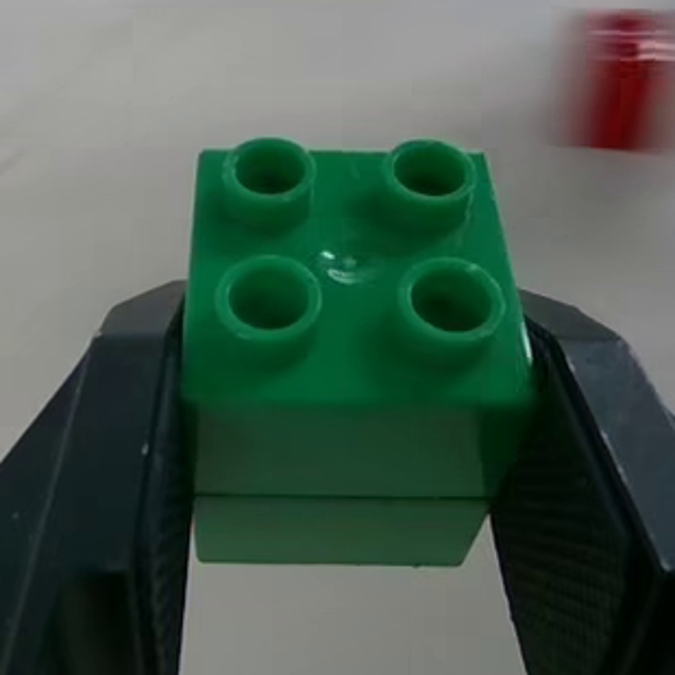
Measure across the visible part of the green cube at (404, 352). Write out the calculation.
Real size ≈ 3.1 cm
Opposite edges: (184, 349), (530, 354)
Size in pixels = sqrt((530 - 184)^2 + (354 - 349)^2) = 346 px
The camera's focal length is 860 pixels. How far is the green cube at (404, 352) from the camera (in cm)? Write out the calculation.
Distance from the camera = focal length * real size / size in pixels = 860 * 3.1 / 346 = 7.7 cm
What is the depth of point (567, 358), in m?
0.074
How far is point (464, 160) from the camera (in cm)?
8.8
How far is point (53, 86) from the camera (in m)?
0.389
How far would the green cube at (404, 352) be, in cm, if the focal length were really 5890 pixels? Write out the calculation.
Distance from the camera = focal length * real size / size in pixels = 5890 * 3.1 / 346 = 52.8 cm
